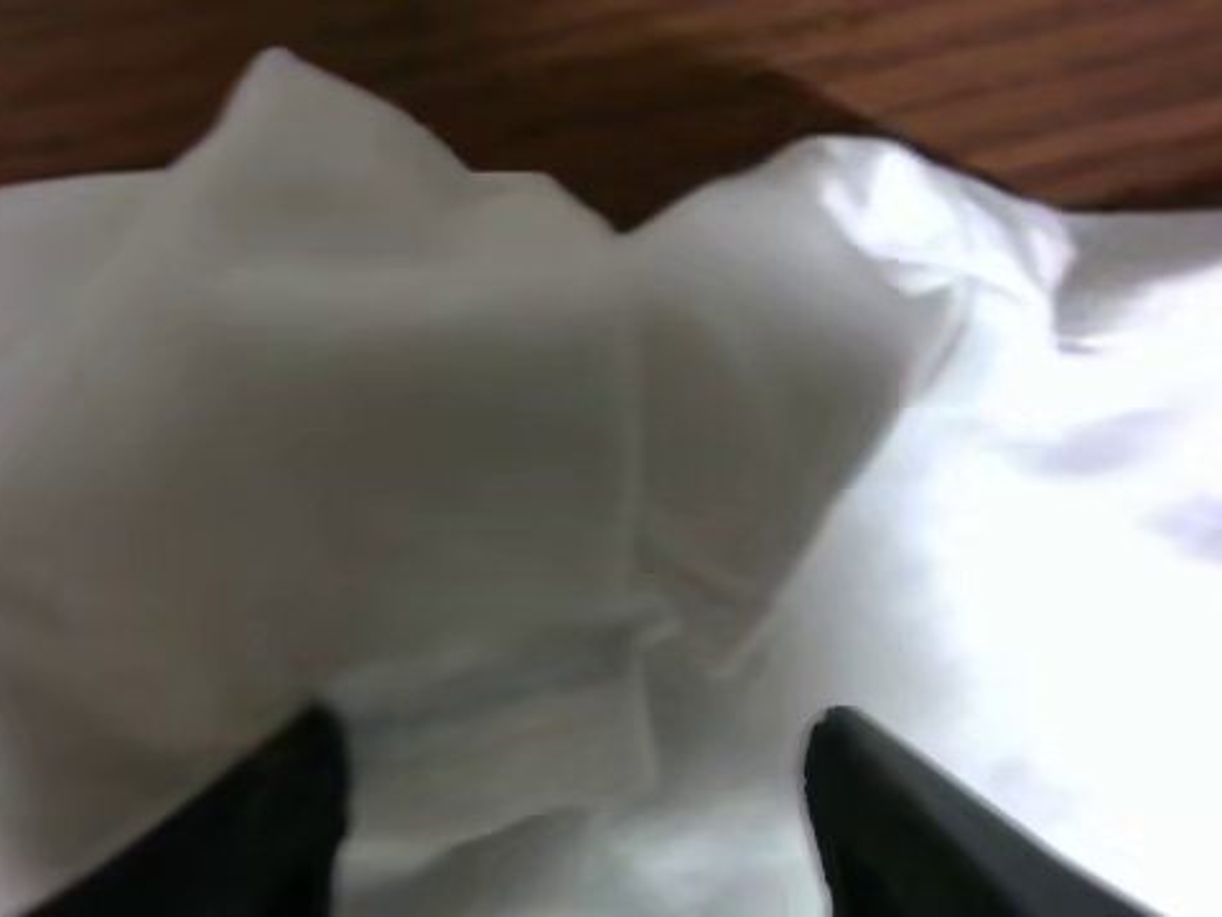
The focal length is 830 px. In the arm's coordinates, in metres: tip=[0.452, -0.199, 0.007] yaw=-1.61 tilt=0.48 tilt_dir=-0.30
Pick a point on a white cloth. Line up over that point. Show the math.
White cloth: at (263, 429)
Going straight down, the gripper lands at: (556, 712)
Offset right in the picture: about -0.037 m
Offset up in the picture: about 0.038 m
Picture right, in the arm's axes = (cos(yaw), sin(yaw)) = (cos(-1.61), sin(-1.61)) = (-0.039, -0.999)
Picture up, in the arm's axes = (-sin(yaw), cos(yaw)) = (0.999, -0.039)
Move = offset right * picture right + offset up * picture up = -0.037 * (-0.039, -0.999) + 0.038 * (0.999, -0.039) = (0.039, 0.035) m
Target = tip + move = (0.452, -0.199) + (0.039, 0.035) = (0.491, -0.164) m
Distance to move = sqrt(0.039^2 + 0.035^2) = 0.052 m
Lined up before the move (within 0.02 m)? 0.052 >= 0.02, so no
